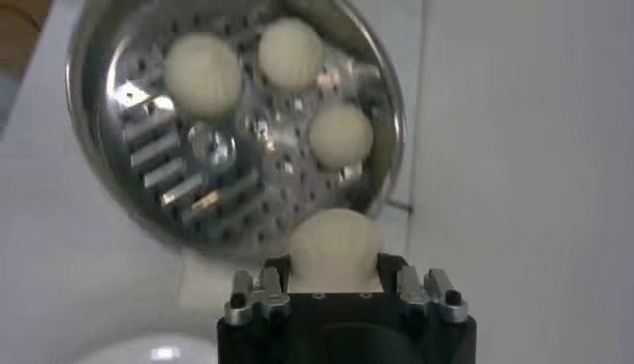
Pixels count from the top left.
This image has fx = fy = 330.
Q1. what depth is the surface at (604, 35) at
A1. 393 millimeters

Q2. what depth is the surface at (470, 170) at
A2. 523 millimeters

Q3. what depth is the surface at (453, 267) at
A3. 503 millimeters

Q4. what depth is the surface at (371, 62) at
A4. 371 millimeters

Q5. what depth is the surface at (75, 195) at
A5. 401 millimeters

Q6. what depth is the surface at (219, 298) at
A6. 263 millimeters

